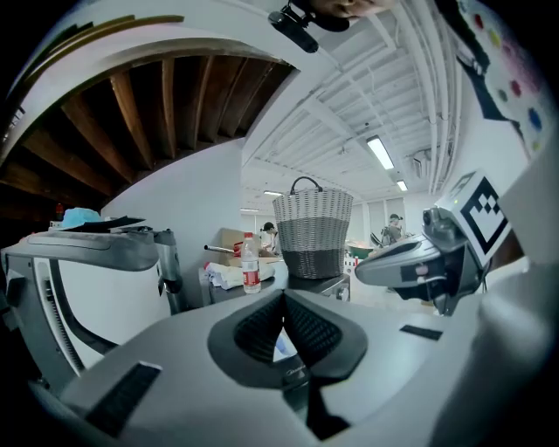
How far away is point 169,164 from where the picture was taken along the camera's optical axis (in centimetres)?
120.6

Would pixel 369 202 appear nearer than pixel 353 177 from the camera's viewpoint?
No

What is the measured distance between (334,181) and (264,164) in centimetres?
221.5

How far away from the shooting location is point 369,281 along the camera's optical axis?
133 mm

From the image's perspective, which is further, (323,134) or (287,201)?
(323,134)

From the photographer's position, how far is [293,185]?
581 millimetres

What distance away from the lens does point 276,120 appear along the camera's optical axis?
1311 millimetres

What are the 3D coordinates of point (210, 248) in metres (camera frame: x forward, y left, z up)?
(0.917, 0.518, -0.183)

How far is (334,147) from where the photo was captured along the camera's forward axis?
83.61 inches

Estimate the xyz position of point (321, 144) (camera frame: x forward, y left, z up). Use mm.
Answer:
(2079, -746, 1419)

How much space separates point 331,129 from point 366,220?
4.458 meters

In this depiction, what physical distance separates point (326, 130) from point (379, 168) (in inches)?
60.75

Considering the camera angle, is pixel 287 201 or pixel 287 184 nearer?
pixel 287 201

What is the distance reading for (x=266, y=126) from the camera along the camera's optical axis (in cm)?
140.5

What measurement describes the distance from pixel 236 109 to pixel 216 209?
120.6 centimetres

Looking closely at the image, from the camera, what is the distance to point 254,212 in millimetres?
5104

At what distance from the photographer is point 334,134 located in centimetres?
178.2
